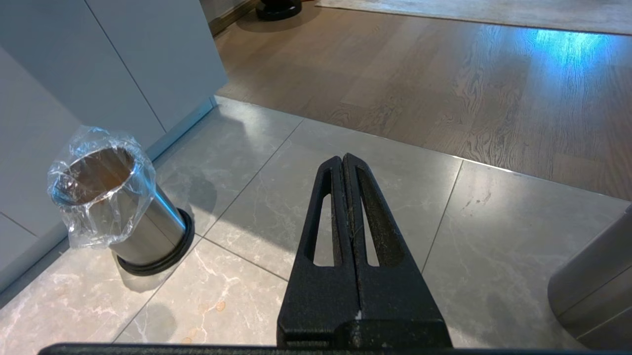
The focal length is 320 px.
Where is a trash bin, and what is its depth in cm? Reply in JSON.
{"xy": [121, 216], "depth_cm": 69.2}
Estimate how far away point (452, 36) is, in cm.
149.0
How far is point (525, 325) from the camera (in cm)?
66.3
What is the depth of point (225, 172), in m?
1.07
